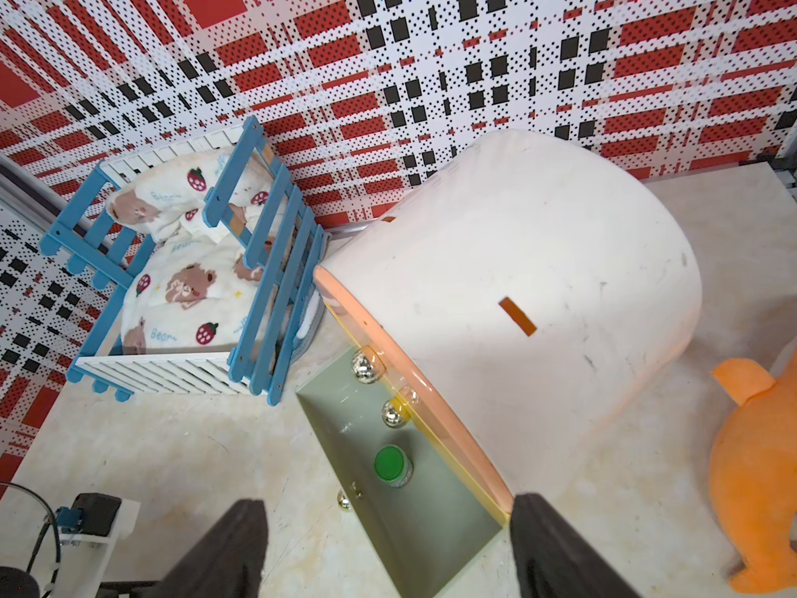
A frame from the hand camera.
Q1. You're looking through the wrist camera. How would you move to aim straight at the bottom green drawer at x=427, y=538 (mm)? Reply in plain English.
A1. 42 mm to the right and 255 mm down in the gripper frame.

Q2. Quick check: fingertips to the bottom green drawer at x=427, y=538, along the approach axis, how far (mm)? Reply in plain English.
A2. 168 mm or so.

